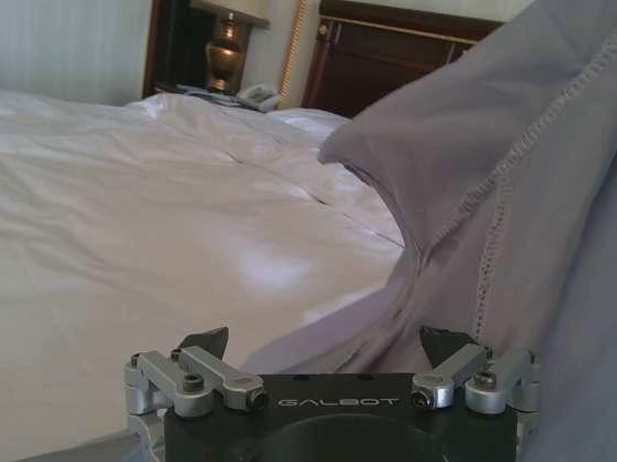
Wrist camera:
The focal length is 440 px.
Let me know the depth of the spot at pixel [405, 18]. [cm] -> 191.9 cm
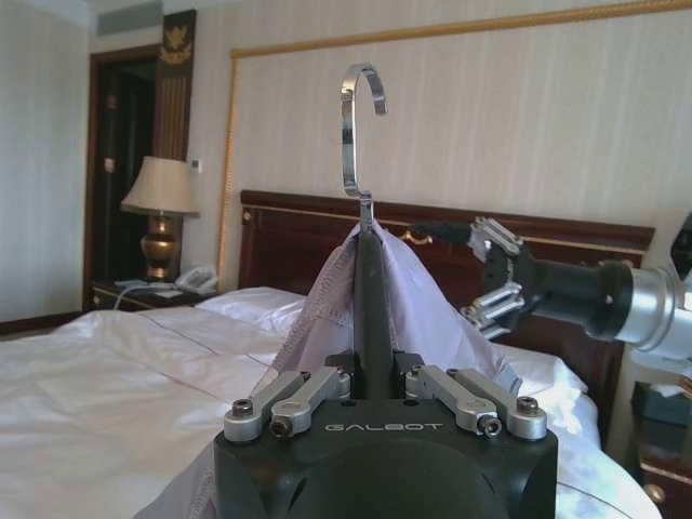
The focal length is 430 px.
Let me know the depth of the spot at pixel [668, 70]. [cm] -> 149.9 cm
